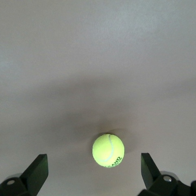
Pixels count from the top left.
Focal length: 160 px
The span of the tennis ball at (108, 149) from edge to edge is 2.5 inches.
